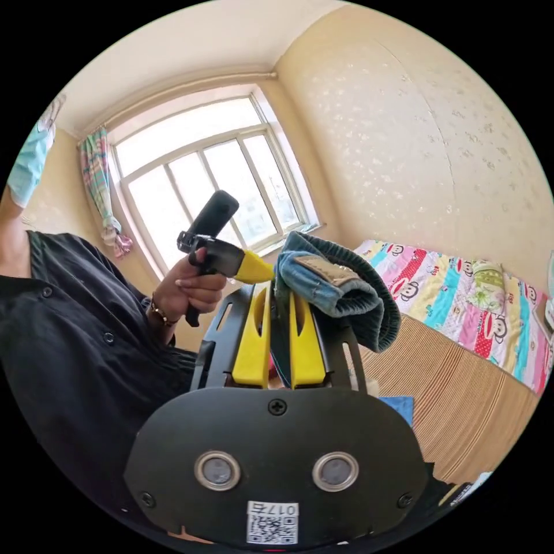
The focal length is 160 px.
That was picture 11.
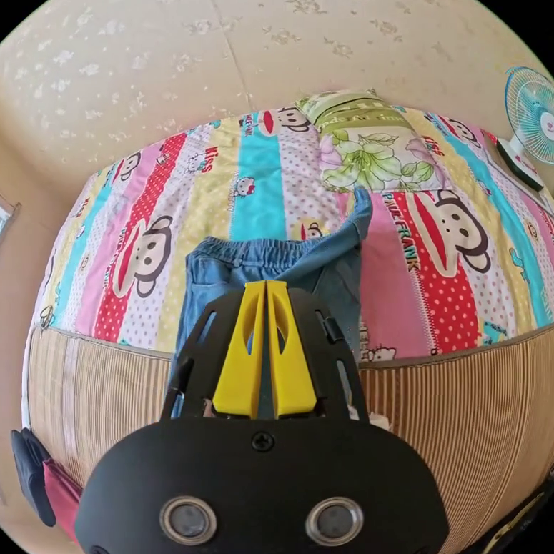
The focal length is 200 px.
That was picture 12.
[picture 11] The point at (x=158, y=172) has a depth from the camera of 1.4 metres.
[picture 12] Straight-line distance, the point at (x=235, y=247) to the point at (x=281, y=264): 0.1 metres.
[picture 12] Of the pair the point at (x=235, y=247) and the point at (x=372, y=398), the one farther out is the point at (x=235, y=247).
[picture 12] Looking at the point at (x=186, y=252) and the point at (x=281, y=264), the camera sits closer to the point at (x=281, y=264).
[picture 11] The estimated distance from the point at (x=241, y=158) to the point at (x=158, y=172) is 1.1 metres.
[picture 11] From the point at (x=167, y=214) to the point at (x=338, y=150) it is 2.2 metres.
